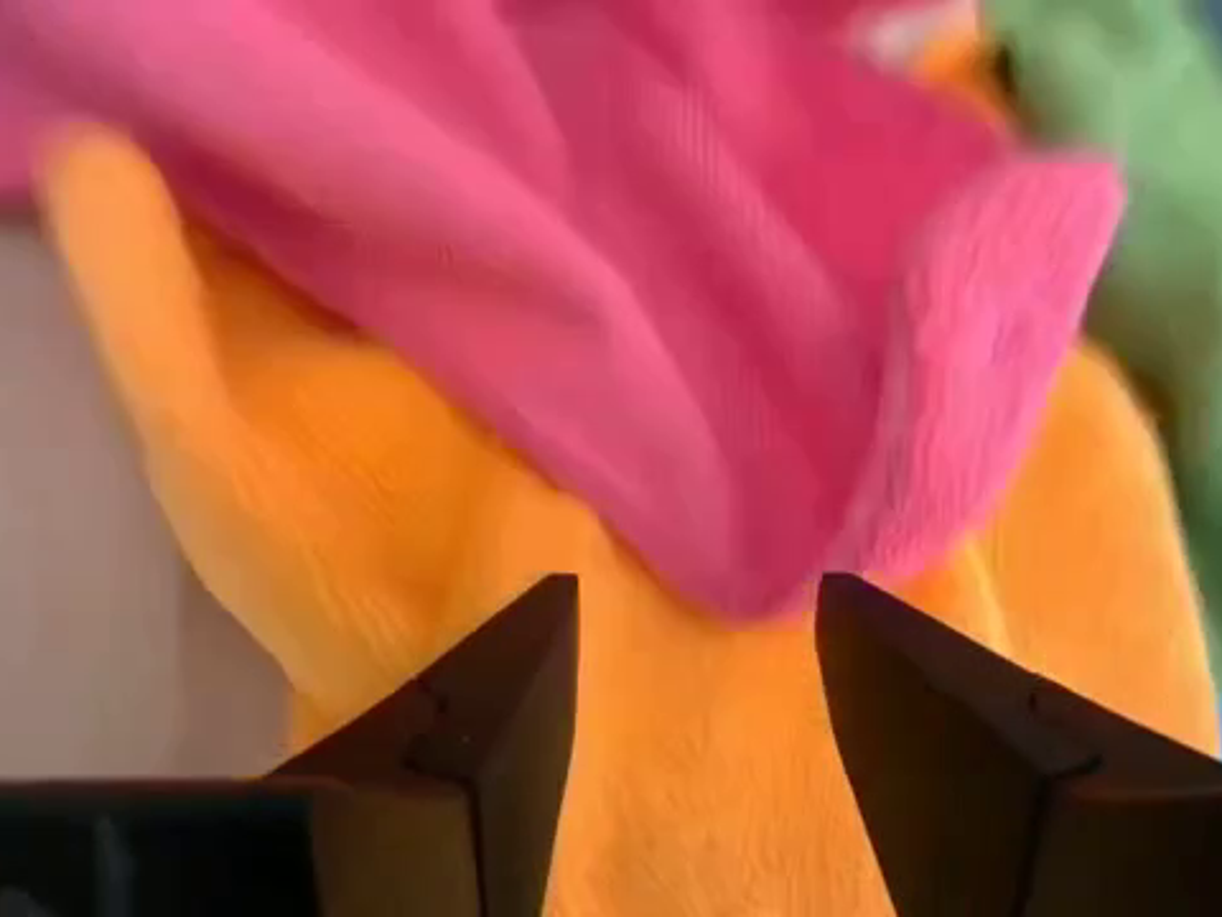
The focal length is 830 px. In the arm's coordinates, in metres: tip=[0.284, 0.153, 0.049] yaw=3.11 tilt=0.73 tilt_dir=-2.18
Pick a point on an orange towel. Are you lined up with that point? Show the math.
Orange towel: at (665, 742)
Going straight down, the gripper lands at: (622, 614)
Error right in the picture ≈ 0.005 m
Error up in the picture ≈ -0.020 m
Picture right, in the arm's axes = (cos(yaw), sin(yaw)) = (cos(3.11), sin(3.11)) = (-1.000, 0.032)
Picture up, in the arm's axes = (-sin(yaw), cos(yaw)) = (-0.032, -1.000)
Move = error right × picture right + error up × picture up = 0.005 × (-1.000, 0.032) + (-0.020) × (-0.032, -1.000) = (-0.004, 0.020) m
New position = tip + move = (0.284, 0.153) + (-0.004, 0.020) = (0.280, 0.173) m
Length of the move = √((-0.004)² + 0.020²) = 0.02040 m
Lined up (within 0.02 m)? 0.02040 ≥ 0.02, so no
